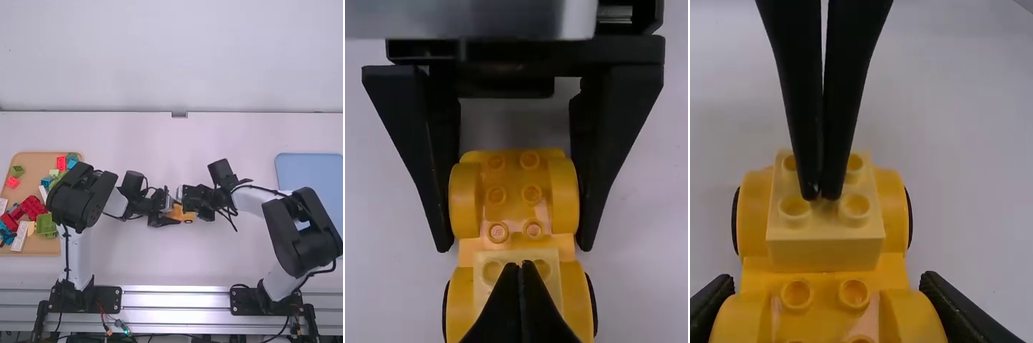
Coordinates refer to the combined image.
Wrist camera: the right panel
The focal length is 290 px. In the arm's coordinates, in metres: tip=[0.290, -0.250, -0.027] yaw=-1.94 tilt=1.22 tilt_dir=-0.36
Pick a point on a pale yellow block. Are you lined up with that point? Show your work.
Pale yellow block: pixel (825, 244)
Where the gripper would land if lowered straight down: (829, 289)
Error right in the picture ≈ 0.000 m
Error up in the picture ≈ 0.001 m
Picture right, in the arm's axes = (cos(yaw), sin(yaw)) = (cos(-1.94), sin(-1.94)) = (-0.361, -0.933)
Picture up, in the arm's axes = (-sin(yaw), cos(yaw)) = (0.933, -0.361)
Move = error right * picture right + error up * picture up = 0.000 * (-0.361, -0.933) + 0.001 * (0.933, -0.361) = (0.001, 0.000) m
New position = tip + move = (0.290, -0.250) + (0.001, 0.000) = (0.291, -0.250) m
Length of the move = sqrt(0.001^2 + 0.000^2) = 0.001 m
Lined up (within 0.02 m)? 0.001 < 0.02, so yes
